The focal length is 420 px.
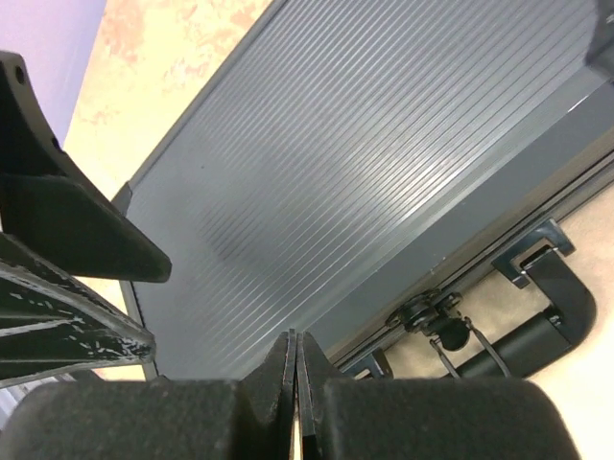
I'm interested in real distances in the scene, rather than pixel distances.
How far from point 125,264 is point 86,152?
1.378 ft

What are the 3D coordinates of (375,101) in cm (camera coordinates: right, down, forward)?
(3.5, -6.7, 21.6)

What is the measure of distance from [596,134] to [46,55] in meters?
0.657

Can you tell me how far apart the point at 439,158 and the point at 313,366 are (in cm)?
12.9

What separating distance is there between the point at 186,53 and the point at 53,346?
404 mm

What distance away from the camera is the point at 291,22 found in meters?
0.257

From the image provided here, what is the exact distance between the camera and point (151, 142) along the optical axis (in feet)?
1.576

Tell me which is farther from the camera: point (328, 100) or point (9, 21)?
point (9, 21)

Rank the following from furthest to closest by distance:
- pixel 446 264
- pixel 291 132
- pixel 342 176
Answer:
pixel 291 132 → pixel 342 176 → pixel 446 264

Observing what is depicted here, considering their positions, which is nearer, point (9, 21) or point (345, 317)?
point (345, 317)

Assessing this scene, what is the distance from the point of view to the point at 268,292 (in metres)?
0.234

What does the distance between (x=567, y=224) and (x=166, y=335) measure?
0.259 meters

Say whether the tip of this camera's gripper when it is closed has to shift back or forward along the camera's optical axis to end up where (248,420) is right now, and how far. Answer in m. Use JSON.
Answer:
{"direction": "back", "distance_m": 0.102}

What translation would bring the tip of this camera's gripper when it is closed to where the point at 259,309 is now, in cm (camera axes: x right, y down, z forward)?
(-2.3, 0.7, 8.9)

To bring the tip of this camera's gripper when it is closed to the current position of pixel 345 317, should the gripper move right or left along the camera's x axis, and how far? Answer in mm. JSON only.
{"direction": "right", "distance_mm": 23}

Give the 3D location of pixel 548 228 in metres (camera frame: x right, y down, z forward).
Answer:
(0.120, -0.001, 0.206)

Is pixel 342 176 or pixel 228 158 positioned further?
pixel 228 158

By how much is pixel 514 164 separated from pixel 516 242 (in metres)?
0.053

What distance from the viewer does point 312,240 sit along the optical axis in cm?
22.3

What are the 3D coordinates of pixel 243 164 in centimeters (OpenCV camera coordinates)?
(-4.0, -4.1, 25.9)

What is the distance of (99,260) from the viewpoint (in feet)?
0.677

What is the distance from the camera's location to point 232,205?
25.9 cm

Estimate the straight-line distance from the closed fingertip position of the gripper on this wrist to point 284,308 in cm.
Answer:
8.1

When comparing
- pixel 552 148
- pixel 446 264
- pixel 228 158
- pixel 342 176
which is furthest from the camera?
pixel 228 158

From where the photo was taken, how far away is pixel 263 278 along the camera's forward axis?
0.237m

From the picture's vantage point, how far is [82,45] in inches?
23.58

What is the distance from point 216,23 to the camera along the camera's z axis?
1.483ft
